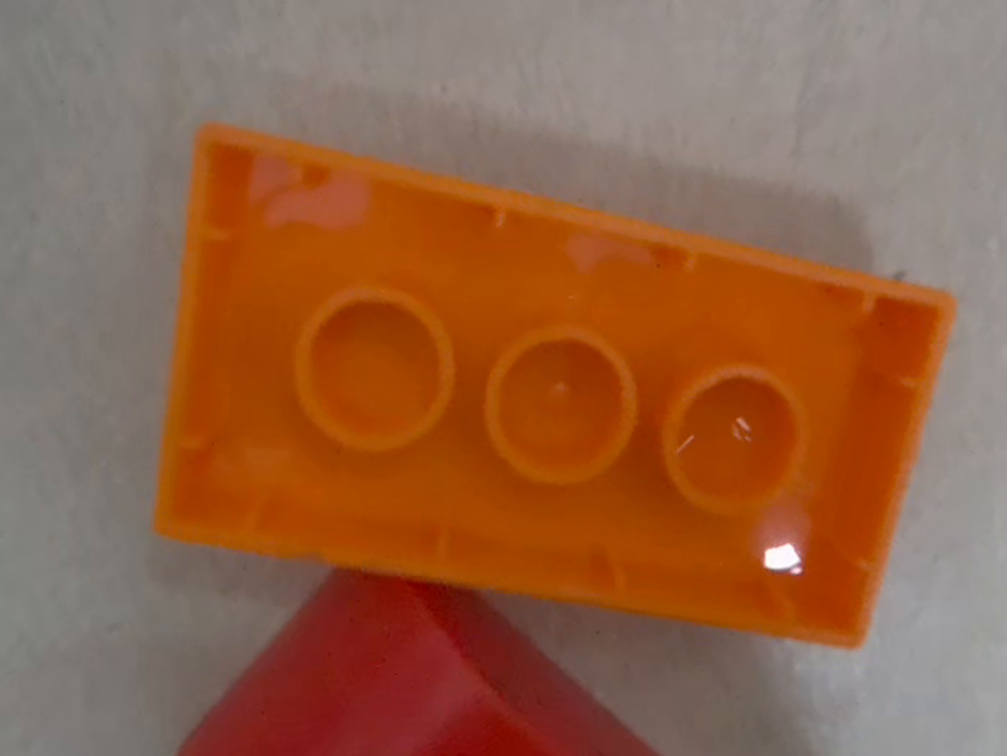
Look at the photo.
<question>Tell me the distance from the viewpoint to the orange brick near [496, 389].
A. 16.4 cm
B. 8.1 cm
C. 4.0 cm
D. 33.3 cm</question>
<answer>B</answer>
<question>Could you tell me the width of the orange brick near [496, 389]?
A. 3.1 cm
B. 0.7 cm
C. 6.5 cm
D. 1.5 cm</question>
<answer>A</answer>
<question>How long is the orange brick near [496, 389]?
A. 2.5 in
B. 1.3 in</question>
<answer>A</answer>
